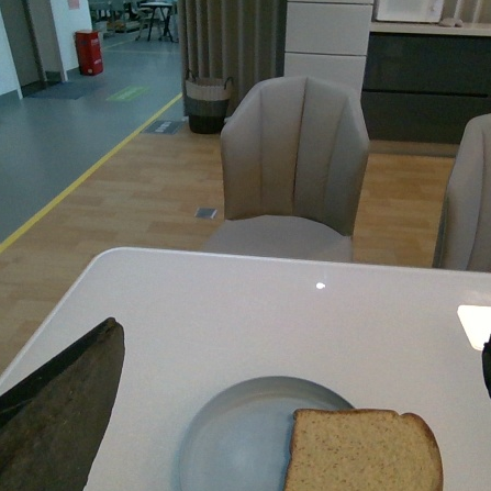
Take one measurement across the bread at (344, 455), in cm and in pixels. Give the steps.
Real size ≈ 14.8 cm
Opposite edges: (291, 455), (439, 455)
Size in the image = 439 − 291 = 148 px
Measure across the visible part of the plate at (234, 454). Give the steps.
Real size ≈ 11.3 cm
Opposite edges: (205, 405), (286, 467)
Size in the image = √((286 − 205)² + (467 − 405)²) = 102 px
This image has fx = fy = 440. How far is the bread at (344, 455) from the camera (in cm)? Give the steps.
Distance from the camera = focal length × real size ÷ size in the image = 440 × 14.8 ÷ 148 = 44.0 cm
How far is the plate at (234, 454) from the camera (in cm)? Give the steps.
Distance from the camera = focal length × real size ÷ size in the image = 440 × 11.3 ÷ 102 = 48.7 cm
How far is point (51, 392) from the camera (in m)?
0.073
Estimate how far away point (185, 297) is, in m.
0.710
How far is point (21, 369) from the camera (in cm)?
56.5
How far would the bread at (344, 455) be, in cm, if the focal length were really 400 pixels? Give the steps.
Distance from the camera = focal length × real size ÷ size in the image = 400 × 14.8 ÷ 148 = 40.0 cm
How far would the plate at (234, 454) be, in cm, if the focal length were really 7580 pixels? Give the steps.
Distance from the camera = focal length × real size ÷ size in the image = 7580 × 11.3 ÷ 102 = 839.7 cm
